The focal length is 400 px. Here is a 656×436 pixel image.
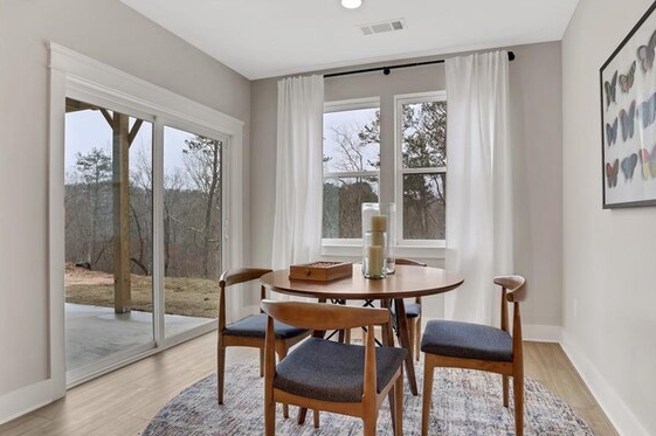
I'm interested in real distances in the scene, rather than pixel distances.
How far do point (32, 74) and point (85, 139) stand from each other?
0.52 meters

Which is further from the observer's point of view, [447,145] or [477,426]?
[447,145]

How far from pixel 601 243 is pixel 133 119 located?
10.7ft

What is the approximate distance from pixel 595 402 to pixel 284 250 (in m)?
2.71

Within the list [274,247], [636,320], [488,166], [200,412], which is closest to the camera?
[636,320]

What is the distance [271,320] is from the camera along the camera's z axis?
1580mm

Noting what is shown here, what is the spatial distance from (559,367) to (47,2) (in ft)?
13.2

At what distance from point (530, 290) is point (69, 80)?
375 cm

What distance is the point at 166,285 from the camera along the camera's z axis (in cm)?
335

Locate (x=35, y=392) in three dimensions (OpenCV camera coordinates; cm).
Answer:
(-162, 97, 226)

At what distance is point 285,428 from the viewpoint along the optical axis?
2.02 metres

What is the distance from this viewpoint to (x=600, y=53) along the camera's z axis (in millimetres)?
2338

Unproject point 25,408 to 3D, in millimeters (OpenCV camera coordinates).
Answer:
(-1640, 1033, 2208)

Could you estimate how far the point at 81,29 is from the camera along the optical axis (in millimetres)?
2579

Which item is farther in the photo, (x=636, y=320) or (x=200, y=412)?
(x=200, y=412)

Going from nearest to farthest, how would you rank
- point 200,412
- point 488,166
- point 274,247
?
point 200,412
point 488,166
point 274,247

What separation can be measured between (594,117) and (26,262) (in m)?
3.42

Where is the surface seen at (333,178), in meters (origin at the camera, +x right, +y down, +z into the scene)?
(0.06, -0.41, 4.14)

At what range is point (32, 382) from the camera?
2262 millimetres

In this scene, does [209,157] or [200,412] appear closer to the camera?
[200,412]

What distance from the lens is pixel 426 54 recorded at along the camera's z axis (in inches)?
146

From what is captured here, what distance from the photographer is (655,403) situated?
1634 mm

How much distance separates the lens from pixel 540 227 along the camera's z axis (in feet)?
11.2
